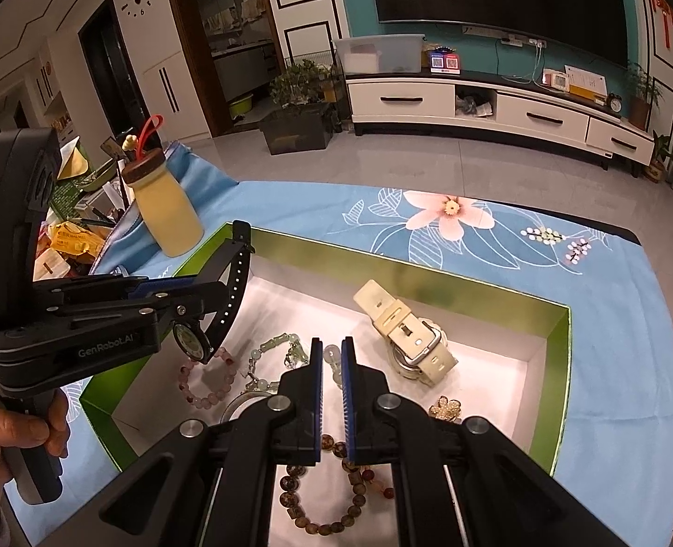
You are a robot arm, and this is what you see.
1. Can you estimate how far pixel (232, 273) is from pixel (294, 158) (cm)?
150.6 centimetres.
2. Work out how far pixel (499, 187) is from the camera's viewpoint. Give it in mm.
1102 millimetres.
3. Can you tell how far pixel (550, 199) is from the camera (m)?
0.999 metres.
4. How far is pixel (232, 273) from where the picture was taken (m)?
0.200 metres.
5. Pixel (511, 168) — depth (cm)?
119.0 centimetres.
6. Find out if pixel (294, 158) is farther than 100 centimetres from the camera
Yes.
